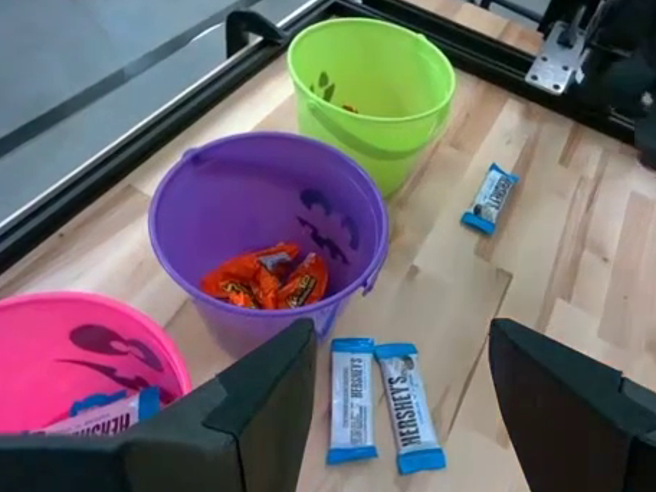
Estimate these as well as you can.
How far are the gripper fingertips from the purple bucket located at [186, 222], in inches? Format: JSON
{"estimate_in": 9.9}
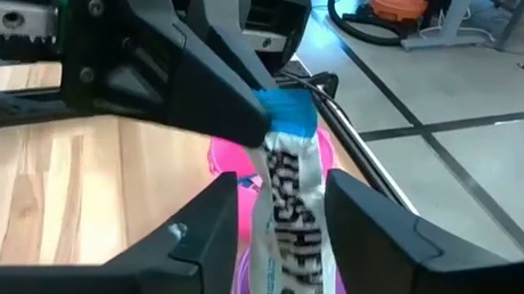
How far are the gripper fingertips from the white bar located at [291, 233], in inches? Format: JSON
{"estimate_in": 0.5}
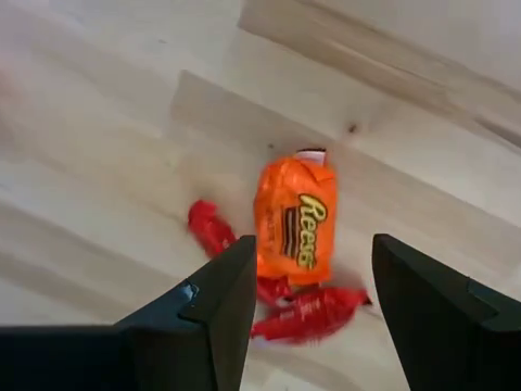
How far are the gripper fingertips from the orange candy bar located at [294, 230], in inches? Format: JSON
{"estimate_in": 3.2}
